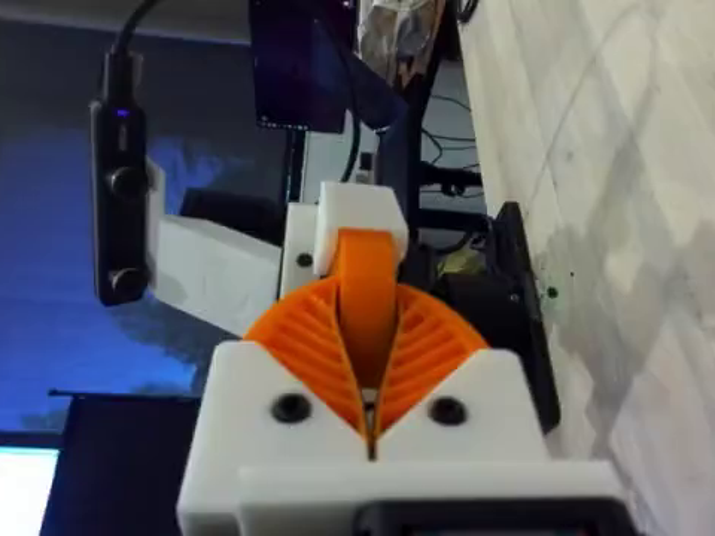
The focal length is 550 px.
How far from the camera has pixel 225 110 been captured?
284.9cm

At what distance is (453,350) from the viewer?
16.4 cm

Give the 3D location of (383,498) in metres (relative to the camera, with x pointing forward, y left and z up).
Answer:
(0.106, -0.005, -0.044)

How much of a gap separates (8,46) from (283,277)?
330.2 cm

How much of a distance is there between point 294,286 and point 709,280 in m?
0.194

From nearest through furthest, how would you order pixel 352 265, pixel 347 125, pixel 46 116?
1. pixel 352 265
2. pixel 347 125
3. pixel 46 116

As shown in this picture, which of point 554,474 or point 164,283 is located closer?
point 554,474

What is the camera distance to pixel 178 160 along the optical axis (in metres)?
2.696

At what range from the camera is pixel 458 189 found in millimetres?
1092

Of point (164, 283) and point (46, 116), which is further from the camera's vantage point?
point (46, 116)

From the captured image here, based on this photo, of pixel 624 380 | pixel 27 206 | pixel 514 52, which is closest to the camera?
pixel 624 380

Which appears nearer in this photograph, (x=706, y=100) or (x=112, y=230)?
(x=706, y=100)

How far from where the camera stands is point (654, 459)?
278 millimetres

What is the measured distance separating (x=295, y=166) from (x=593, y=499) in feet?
8.164

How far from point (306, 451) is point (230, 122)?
2.882m

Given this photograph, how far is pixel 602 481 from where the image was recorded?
0.342 ft

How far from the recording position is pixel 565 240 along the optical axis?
39.2cm

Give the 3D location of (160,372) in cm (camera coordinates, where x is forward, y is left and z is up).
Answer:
(221.6, 80.1, -42.6)

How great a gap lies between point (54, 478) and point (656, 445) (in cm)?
187.8

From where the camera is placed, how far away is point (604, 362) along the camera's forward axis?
33.2 centimetres

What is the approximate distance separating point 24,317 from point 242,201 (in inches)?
90.28

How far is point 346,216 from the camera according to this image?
225 millimetres

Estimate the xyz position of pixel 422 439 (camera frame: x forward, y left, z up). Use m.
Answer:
(0.127, -0.015, -0.040)
